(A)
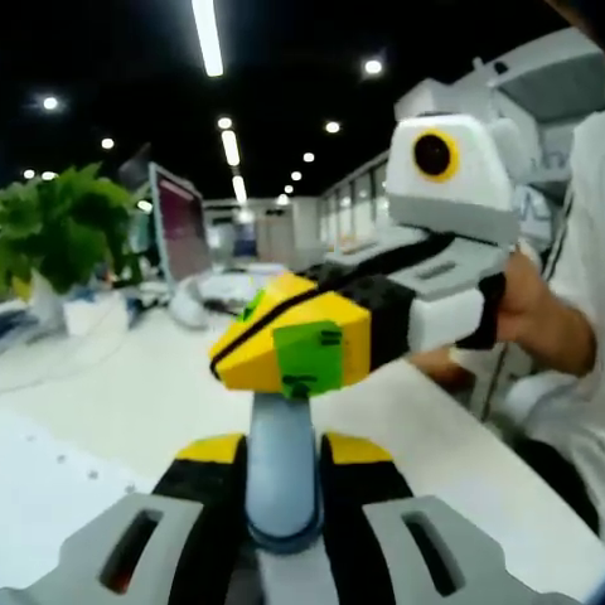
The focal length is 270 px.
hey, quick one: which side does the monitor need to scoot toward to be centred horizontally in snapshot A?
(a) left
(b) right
b
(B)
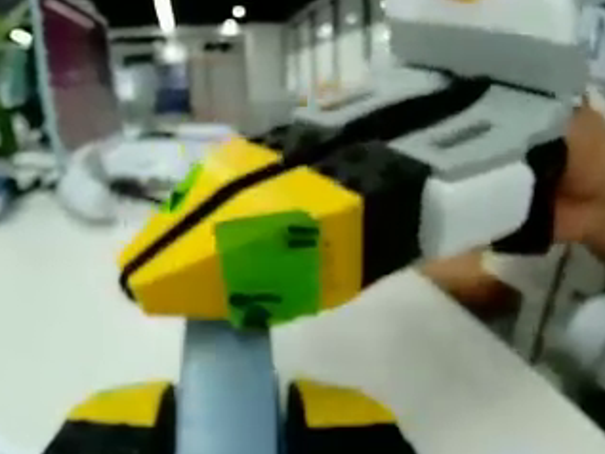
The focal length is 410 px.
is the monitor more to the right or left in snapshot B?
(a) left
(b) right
a
